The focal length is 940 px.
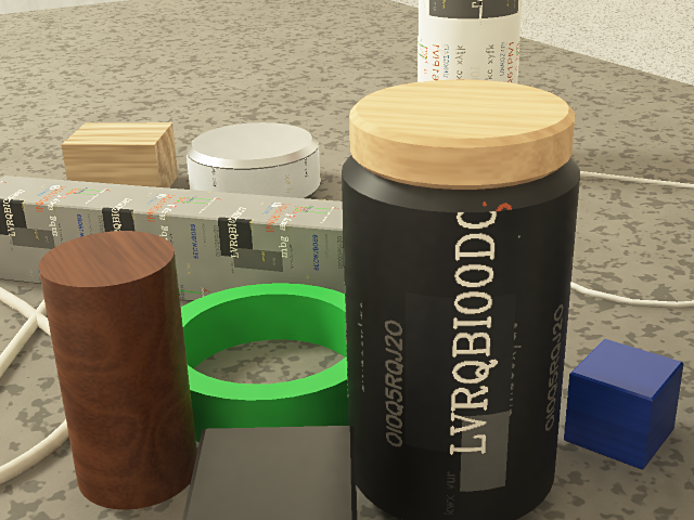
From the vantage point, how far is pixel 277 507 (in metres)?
0.260

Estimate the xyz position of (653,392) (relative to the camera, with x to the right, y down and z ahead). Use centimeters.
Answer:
(10.9, 4.7, 33.7)

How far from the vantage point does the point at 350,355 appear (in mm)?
314

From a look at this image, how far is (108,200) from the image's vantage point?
0.479 m

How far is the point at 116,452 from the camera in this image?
323 millimetres

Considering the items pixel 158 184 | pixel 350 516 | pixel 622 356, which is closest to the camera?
pixel 350 516

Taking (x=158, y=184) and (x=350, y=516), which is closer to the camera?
(x=350, y=516)

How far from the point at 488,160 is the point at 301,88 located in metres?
0.611

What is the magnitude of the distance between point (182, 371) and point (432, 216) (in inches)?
4.57

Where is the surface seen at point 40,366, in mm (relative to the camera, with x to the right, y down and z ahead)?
(-139, 48, 423)

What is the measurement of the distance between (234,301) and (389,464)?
142 millimetres

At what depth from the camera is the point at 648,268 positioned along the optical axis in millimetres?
500

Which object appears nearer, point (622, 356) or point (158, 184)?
point (622, 356)

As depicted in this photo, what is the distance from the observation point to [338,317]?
41.9 cm

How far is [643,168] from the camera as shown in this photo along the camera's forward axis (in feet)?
2.095

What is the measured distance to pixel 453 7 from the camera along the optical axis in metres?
0.582

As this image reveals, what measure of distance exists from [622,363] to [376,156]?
0.144 metres

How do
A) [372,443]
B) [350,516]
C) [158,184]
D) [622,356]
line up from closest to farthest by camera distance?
[350,516] → [372,443] → [622,356] → [158,184]

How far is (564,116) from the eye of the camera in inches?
10.85

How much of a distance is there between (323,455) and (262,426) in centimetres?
8.0

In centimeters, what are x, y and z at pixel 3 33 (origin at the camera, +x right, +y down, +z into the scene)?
(-41.2, -27.3, 112.4)

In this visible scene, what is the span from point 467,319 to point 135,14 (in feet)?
3.399
